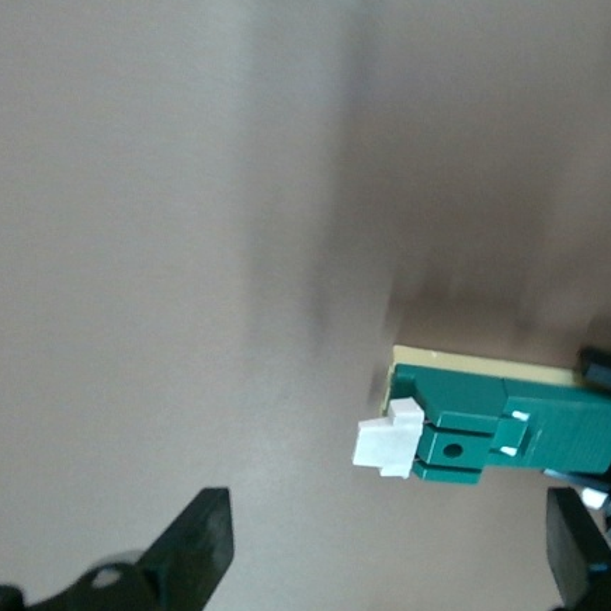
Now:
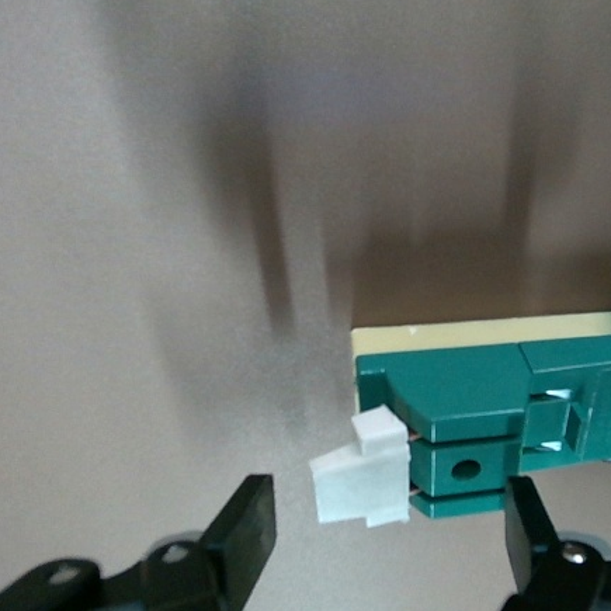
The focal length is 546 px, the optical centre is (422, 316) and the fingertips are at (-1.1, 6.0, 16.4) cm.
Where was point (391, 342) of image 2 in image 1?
[418, 358]
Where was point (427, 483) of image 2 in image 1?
[426, 454]
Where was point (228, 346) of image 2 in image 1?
[309, 339]
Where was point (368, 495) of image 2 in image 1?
[389, 452]
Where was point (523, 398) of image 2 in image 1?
[498, 412]
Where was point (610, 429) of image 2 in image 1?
[550, 448]
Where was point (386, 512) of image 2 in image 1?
[396, 467]
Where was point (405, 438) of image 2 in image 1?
[421, 420]
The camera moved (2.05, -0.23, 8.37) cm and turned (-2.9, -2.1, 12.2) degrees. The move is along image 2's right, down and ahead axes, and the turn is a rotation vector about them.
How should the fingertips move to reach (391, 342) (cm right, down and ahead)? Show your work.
Match in image 1: (418, 358)
Lens distortion: small
Without the rotation = (418, 358) rotated by (2.9, 2.1, -12.2) degrees = (444, 328)
Shift in x = 444 - 391 = 53 px
Pixels from centre = 444 - 422 = 22 px
Depth = (focal length × move right - pixels from centre × move ahead) / shift = (546 × 2.05 - 22 × 8.37) / 53 = (1119.3 - 184.14) / 53 = 935.16 / 53 = 17.6 cm
Right of the camera = (x - centre x) × depth / focal length = (391 - 422) × 17.6 / 546 = -1.0 cm
Down from the camera = (y - centre y) × depth / focal length = (342 - 316) × 17.6 / 546 = 0.8 cm
Offset = (right, down, depth) - fingertips = (-1.0, 0.8, 17.6) - (-1.1, 6.0, 16.4) = (0.1, -5.2, 1.2) cm
If I closed now, would that point be between the fingertips? no
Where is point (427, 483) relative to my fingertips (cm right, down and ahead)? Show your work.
Match in image 1: (426, 454)
Lens distortion: small
Without the rotation = (426, 454) rotated by (2.9, 2.1, -12.2) degrees = (472, 419)
Shift in y = 419 - 483 = -64 px
Pixels from centre = 419 - 316 = 103 px
Depth = (focal length × move down - pixels from centre × move ahead) / shift = (546 × (-0.23) - 103 × 8.37) / (-64) = (-125.58 - 862.11) / (-64) = -987.69 / (-64) = 15.4 cm
Right of the camera = (x - centre x) × depth / focal length = (427 - 422) × 15.4 / 546 = 0.1 cm
Down from the camera = (y - centre y) × depth / focal length = (483 - 316) × 15.4 / 546 = 4.7 cm
Offset = (right, down, depth) - fingertips = (0.1, 4.7, 15.4) - (-1.1, 6.0, 16.4) = (1.2, -1.3, -1.0) cm
If I closed now, would that point be between the fingertips? maybe
